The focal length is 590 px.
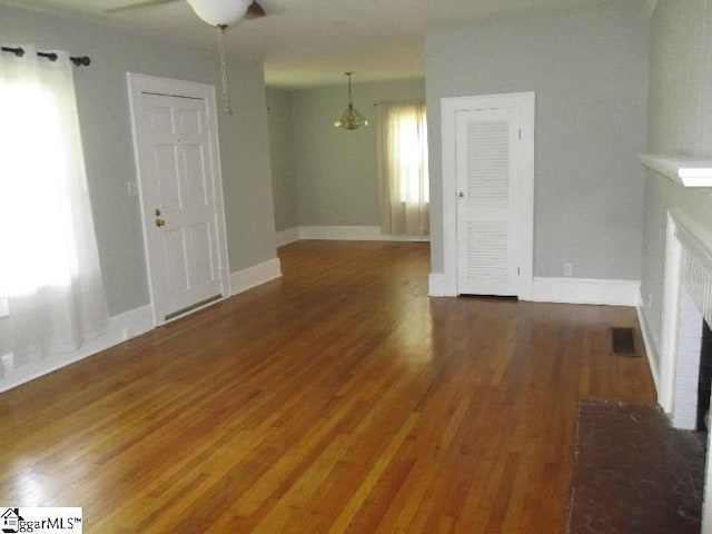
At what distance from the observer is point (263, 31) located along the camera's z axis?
201 inches

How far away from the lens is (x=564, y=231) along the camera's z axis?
17.3 ft

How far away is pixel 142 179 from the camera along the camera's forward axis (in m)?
5.03

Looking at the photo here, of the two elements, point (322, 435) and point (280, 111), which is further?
point (280, 111)

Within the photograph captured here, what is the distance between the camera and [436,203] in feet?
18.5

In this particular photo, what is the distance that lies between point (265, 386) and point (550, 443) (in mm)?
1751

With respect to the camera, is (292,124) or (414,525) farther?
(292,124)

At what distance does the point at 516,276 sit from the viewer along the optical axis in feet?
18.1

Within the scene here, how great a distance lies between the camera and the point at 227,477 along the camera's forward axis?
266 centimetres

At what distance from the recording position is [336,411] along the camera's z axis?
130 inches

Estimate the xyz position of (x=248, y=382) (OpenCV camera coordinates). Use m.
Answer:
(-0.70, 0.75, 3.81)

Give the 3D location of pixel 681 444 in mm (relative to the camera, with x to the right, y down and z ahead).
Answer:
(1520, 829, 2746)

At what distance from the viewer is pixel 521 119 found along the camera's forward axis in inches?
206

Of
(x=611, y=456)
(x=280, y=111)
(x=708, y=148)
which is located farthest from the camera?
(x=280, y=111)

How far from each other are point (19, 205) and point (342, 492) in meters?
2.86

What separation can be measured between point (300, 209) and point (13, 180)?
259 inches

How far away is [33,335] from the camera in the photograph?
13.0ft

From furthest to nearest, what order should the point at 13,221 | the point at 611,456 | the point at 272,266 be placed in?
the point at 272,266
the point at 13,221
the point at 611,456

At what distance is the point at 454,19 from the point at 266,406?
3.53m

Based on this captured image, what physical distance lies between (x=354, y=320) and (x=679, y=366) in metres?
2.77

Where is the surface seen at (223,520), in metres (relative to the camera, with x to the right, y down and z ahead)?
(-0.53, 1.01, 2.34)

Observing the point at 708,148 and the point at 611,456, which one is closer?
the point at 708,148

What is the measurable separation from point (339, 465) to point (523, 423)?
3.33ft
